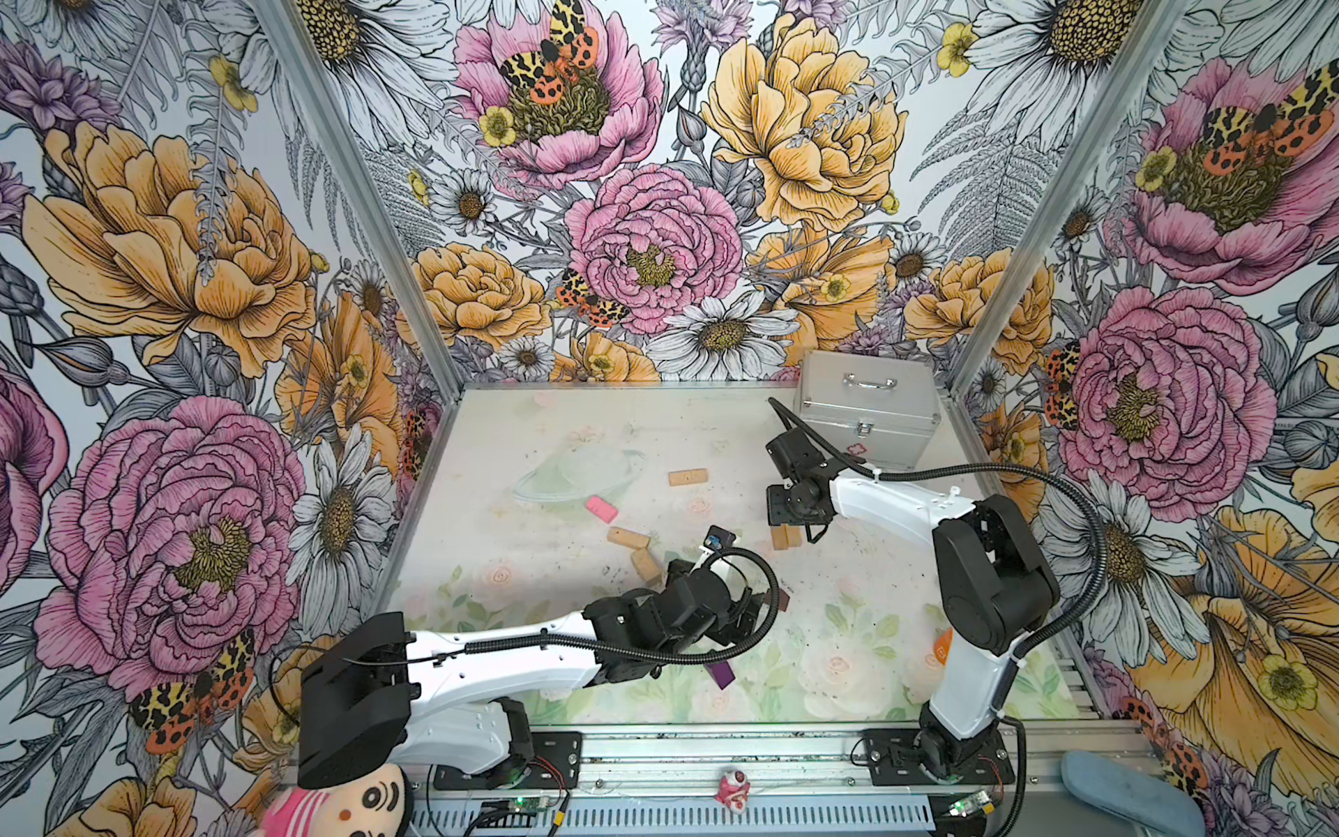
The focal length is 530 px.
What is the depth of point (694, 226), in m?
0.979
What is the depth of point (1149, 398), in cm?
76.9
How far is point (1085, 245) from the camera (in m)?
0.889
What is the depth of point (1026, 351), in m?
1.040
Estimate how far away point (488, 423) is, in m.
1.176
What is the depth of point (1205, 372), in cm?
68.5
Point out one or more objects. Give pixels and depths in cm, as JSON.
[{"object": "natural block behind yellow", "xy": [683, 477], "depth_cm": 105.9}, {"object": "aluminium front rail", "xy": [883, 773], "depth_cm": 74.1}, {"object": "grey blue cushion pad", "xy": [1115, 787], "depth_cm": 71.0}]
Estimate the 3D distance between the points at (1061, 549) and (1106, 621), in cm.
13.6
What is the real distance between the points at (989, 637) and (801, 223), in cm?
75.4
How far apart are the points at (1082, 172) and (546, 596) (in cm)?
114.4
